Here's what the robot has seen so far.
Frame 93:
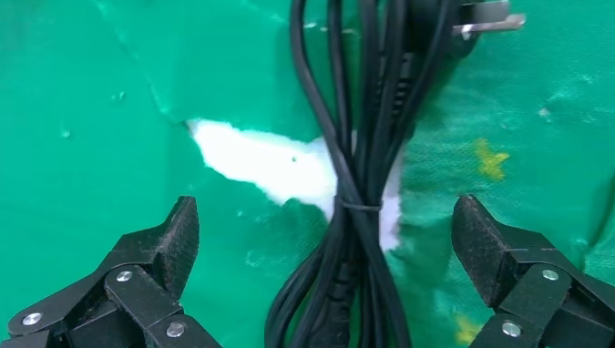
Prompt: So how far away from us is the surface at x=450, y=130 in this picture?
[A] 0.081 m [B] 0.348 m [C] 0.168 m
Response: C

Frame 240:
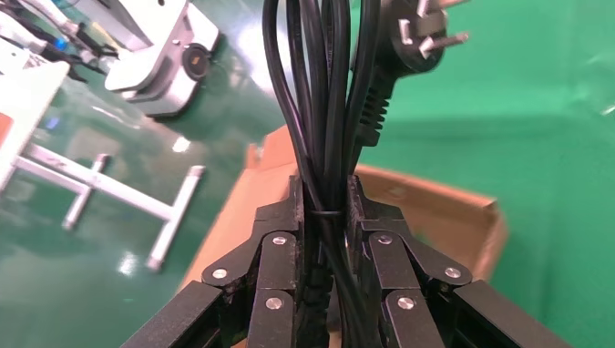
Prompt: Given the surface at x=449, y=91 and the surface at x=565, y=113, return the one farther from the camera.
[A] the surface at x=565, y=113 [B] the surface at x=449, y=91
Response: B

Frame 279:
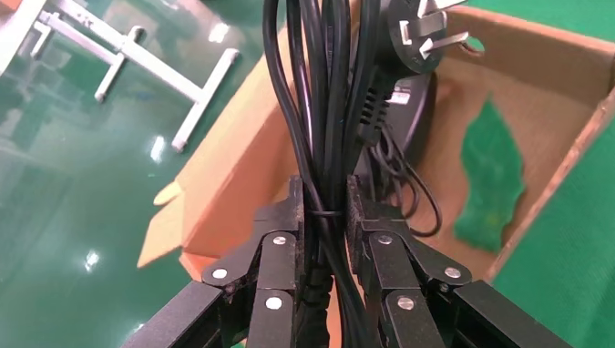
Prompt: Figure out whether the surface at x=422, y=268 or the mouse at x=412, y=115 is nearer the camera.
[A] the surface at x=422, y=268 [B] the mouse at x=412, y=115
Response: A

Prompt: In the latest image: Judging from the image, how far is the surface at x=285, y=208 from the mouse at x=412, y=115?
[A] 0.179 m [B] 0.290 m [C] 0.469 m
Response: A

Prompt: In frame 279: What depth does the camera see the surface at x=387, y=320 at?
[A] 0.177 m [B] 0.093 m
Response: B

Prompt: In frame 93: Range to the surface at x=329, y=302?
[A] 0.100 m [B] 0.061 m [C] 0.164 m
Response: C

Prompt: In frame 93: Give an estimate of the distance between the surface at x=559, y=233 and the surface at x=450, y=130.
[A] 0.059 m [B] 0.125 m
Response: A

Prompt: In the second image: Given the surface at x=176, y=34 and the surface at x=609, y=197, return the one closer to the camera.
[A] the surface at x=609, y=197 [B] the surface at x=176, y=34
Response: A

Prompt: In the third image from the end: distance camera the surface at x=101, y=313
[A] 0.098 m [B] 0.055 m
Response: A

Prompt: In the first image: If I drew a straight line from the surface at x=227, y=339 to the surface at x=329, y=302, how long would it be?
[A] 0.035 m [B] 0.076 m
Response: B

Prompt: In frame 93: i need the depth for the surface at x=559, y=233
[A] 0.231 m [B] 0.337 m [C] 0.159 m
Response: C

